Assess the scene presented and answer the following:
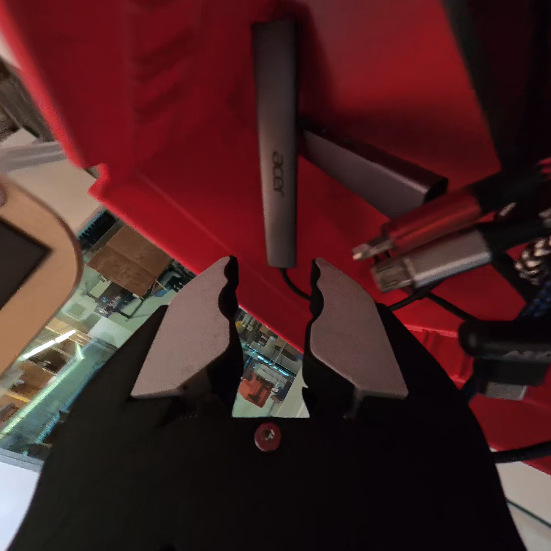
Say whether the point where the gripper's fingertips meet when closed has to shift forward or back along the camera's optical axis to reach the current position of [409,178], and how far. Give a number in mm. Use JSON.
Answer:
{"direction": "back", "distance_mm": 75}

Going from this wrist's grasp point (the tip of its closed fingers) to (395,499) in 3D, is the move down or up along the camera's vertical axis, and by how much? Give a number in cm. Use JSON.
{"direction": "down", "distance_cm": 4.9}

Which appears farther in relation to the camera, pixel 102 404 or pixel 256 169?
pixel 256 169

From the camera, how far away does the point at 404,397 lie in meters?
0.06

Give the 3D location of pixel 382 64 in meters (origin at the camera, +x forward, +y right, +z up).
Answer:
(0.097, 0.045, 0.089)

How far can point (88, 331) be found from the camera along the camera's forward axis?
449.3cm

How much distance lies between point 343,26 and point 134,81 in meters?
0.09

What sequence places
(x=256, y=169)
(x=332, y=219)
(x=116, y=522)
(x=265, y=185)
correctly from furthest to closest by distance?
(x=332, y=219)
(x=256, y=169)
(x=265, y=185)
(x=116, y=522)

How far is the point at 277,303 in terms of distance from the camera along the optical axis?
6.89 inches

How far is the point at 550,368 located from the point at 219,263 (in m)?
0.16

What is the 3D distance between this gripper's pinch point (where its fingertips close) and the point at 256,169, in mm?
69

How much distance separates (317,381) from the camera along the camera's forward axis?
71 millimetres

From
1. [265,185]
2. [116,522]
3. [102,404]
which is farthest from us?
[265,185]

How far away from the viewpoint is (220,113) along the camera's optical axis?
150 millimetres

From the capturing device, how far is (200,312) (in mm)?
88

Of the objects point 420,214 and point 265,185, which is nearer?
point 420,214

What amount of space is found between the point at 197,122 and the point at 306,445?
16.4 cm

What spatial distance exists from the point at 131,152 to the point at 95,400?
108 mm

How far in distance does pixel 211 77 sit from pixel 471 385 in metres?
0.16

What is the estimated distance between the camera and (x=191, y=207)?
0.14 m

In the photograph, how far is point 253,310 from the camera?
0.17 metres

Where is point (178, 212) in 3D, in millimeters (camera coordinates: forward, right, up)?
(141, -59, 39)

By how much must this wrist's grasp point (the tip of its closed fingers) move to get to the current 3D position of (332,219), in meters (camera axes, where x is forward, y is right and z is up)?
(0.046, 0.047, 0.037)

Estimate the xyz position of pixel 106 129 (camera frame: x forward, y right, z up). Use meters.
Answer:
(0.086, -0.063, 0.055)

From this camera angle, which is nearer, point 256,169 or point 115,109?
point 115,109

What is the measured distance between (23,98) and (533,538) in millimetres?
5277

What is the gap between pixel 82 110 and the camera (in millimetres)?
71
